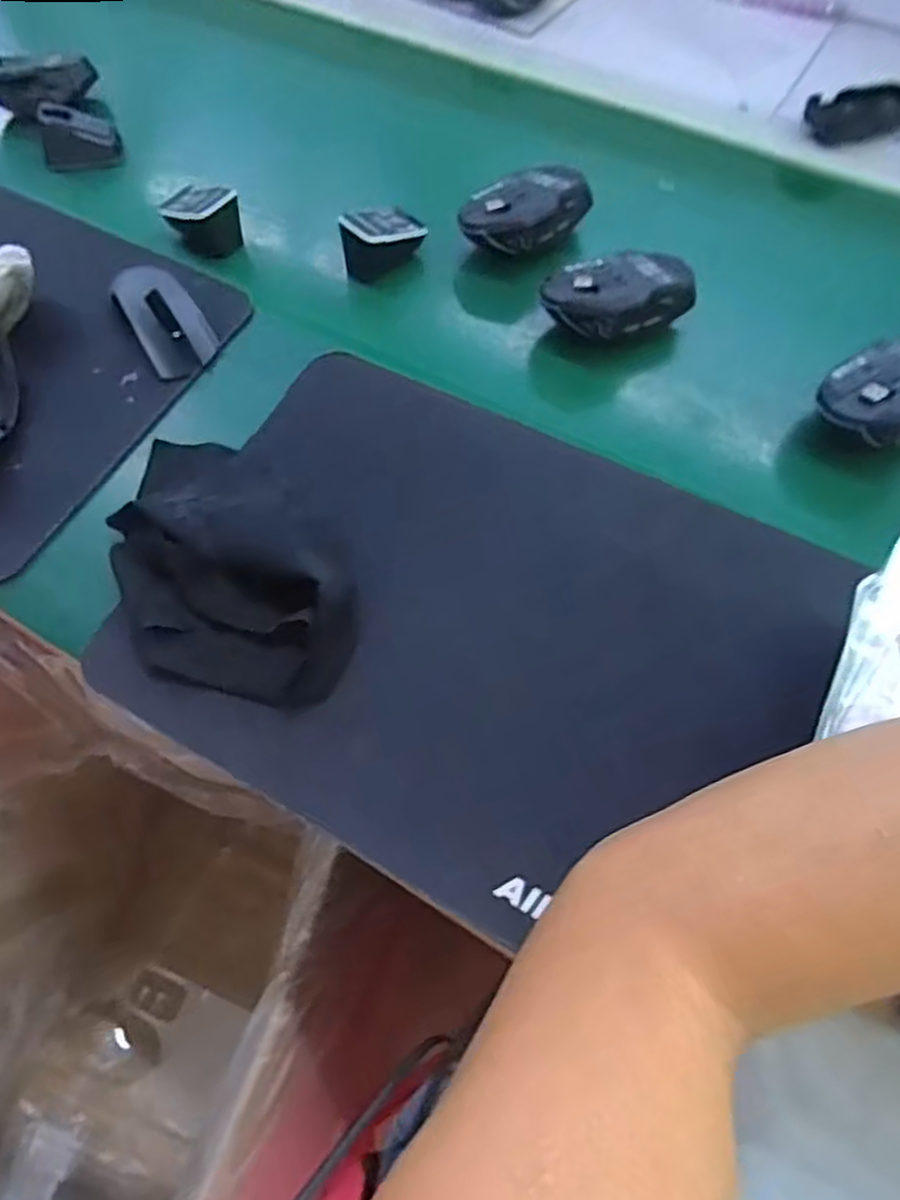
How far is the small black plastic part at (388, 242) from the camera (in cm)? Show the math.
Edge pixels: (339, 231), (428, 231)
True size ~ 7.2 cm
Apparent size = 428 - 339 = 89 px
Focal length ~ 710 px
Depth = focal length * true size / apparent size = 710 * 7.2 / 89 = 57.4 cm
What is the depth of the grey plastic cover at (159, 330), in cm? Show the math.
Edge pixels: (134, 266), (197, 373)
True size ~ 9.4 cm
Apparent size = sqrt((197 - 134)**2 + (373 - 266)**2) = 124 px
Depth = focal length * true size / apparent size = 710 * 9.4 / 124 = 53.8 cm
